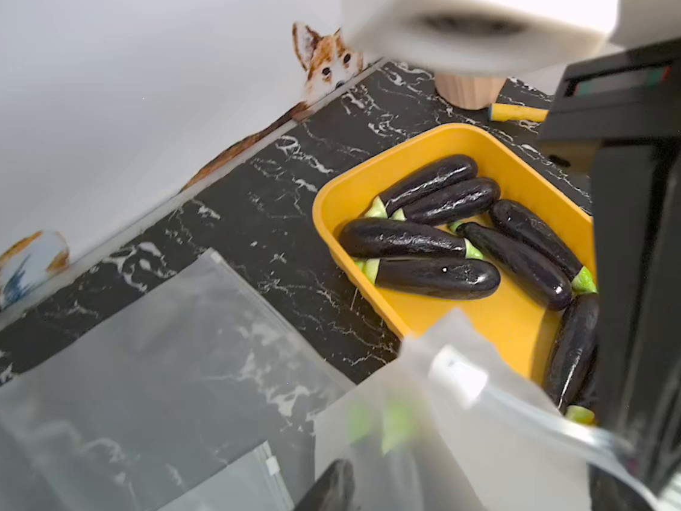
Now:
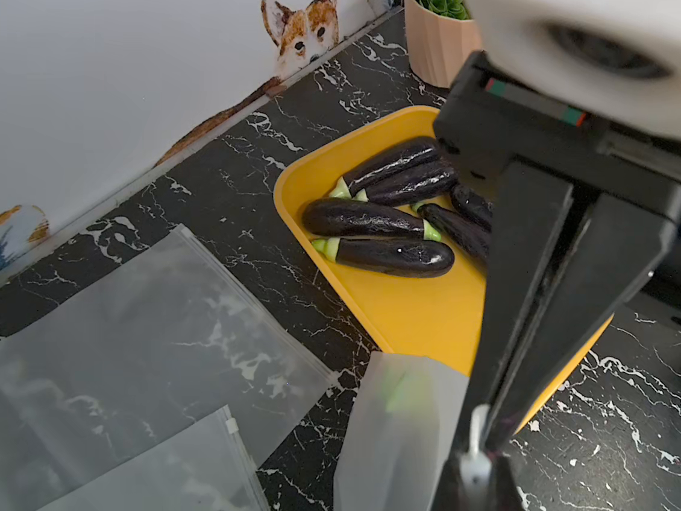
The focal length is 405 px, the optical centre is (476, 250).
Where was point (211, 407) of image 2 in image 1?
[245, 448]
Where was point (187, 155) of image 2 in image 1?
[214, 179]
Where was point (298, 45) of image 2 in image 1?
[325, 71]
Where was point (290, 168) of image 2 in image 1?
[326, 187]
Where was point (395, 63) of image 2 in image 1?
[421, 87]
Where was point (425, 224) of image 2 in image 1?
[466, 243]
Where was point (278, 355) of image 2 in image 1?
[317, 387]
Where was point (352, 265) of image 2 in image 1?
[394, 288]
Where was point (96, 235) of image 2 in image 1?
[119, 262]
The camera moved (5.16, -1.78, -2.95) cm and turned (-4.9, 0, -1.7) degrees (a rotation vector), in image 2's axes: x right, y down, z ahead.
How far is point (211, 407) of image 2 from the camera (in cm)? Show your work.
Match in image 1: (245, 448)
Lens distortion: small, but non-square pixels can throw off triangulation
Depth ≈ 37.7 cm
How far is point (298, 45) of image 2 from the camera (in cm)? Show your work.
Match in image 1: (325, 71)
Lens distortion: small, but non-square pixels can throw off triangulation
Depth ≈ 60.6 cm
